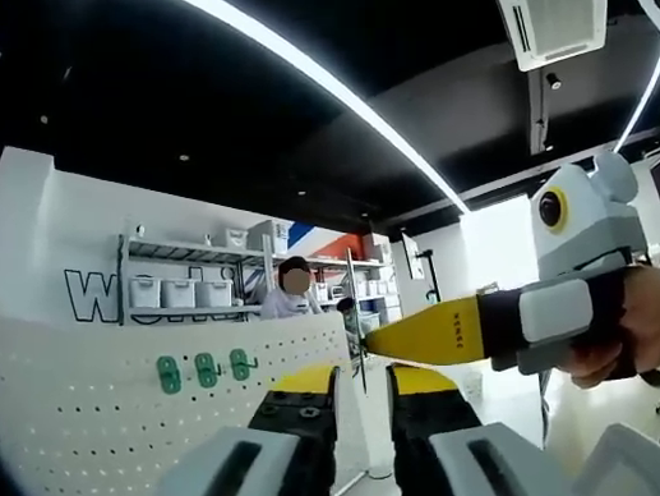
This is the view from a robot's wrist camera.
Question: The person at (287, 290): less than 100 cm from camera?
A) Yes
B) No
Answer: B

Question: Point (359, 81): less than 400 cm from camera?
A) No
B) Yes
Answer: B

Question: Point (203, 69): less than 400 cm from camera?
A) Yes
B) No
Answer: A

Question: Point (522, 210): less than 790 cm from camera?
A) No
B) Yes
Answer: B

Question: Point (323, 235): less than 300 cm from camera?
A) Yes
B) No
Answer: B

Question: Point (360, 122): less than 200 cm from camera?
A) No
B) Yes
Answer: A

